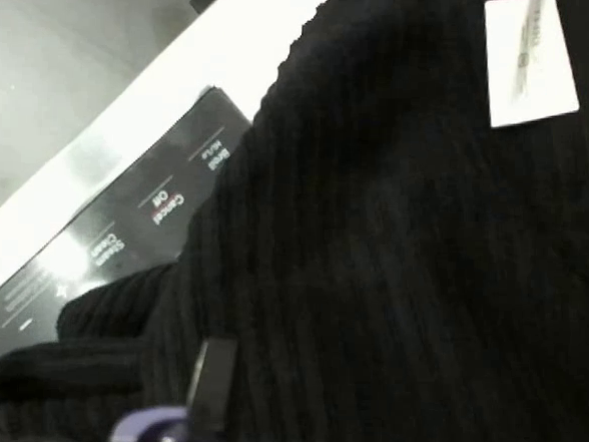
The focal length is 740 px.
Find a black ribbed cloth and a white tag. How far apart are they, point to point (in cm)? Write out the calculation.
Black ribbed cloth: at (447, 294), depth ≈ 20.6 cm
White tag: at (531, 73), depth ≈ 23.7 cm
Difference in the image plane ≈ 7.8 cm
Depth difference = 23.7 − 20.6 = 3.1 cm
Straight-line distance = √(difference in the image plane² + depth difference²) = √(7.8² + 3.1²) = 8.4 cm
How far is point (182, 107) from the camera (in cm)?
31.6
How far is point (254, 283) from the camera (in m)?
0.202
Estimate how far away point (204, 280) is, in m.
0.202
